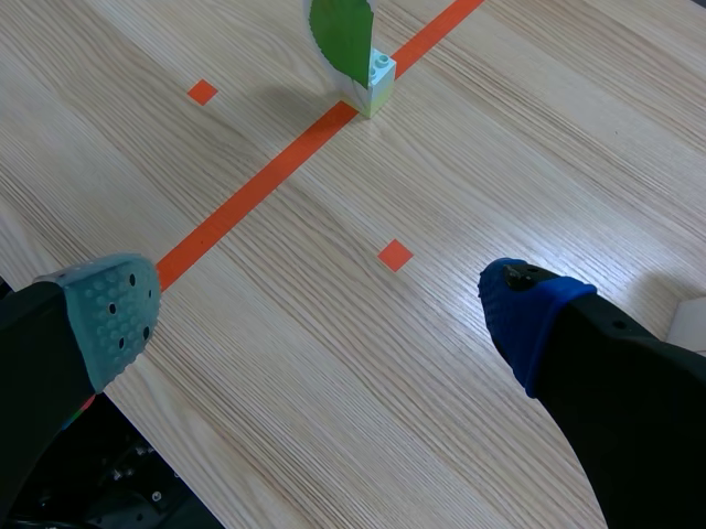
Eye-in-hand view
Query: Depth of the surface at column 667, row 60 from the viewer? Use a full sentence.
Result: The scene depth at the surface at column 667, row 60 is 15 inches.
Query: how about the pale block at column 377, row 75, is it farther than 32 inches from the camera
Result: nope
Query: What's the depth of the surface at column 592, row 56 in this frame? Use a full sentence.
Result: The distance between the lens and the surface at column 592, row 56 is 15 inches.
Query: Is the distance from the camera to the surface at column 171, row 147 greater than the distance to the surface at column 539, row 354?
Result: yep
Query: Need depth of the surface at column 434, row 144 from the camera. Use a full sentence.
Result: Looking through the camera, the surface at column 434, row 144 is about 14 inches away.
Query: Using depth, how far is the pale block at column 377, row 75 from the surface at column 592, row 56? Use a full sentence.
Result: Going straight from the pale block at column 377, row 75 to the surface at column 592, row 56 covers 8 inches.
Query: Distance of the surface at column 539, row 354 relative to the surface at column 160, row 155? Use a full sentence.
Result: The estimated distance from the surface at column 539, row 354 to the surface at column 160, row 155 is 13 inches.
